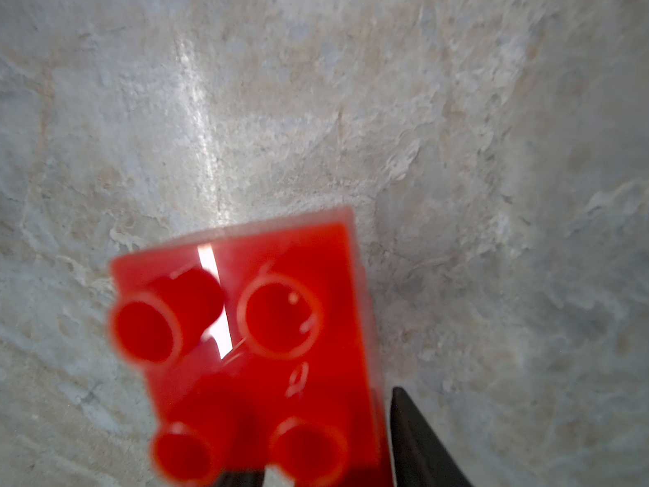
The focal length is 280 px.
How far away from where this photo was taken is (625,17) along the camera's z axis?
8.2 centimetres

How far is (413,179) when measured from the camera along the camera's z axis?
10.1 centimetres

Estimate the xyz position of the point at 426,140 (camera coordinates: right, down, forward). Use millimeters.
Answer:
(36, -34, 97)

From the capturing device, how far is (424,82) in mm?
93

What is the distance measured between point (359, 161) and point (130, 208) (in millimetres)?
96

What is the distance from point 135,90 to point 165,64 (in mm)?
15

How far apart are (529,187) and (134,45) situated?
0.151 metres

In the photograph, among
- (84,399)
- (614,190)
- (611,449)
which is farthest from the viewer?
(84,399)

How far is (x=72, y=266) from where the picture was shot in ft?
0.427

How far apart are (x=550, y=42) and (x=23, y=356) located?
0.851 feet

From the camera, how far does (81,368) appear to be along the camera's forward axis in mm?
143

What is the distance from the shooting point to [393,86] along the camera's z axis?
3.74 inches

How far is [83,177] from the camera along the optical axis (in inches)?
4.71

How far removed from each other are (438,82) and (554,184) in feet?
0.173

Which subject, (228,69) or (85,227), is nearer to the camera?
(228,69)

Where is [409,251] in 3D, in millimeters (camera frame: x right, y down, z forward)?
(33, 3, 107)

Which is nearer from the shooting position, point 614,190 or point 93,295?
point 614,190

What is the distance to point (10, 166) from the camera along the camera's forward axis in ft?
0.405

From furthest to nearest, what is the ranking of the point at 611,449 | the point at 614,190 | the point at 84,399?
1. the point at 84,399
2. the point at 611,449
3. the point at 614,190

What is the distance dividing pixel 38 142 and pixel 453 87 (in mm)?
164

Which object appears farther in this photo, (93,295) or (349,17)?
(93,295)

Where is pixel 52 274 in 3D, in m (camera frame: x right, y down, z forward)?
(-0.125, 0.013, 0.133)

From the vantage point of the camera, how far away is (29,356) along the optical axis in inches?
5.75
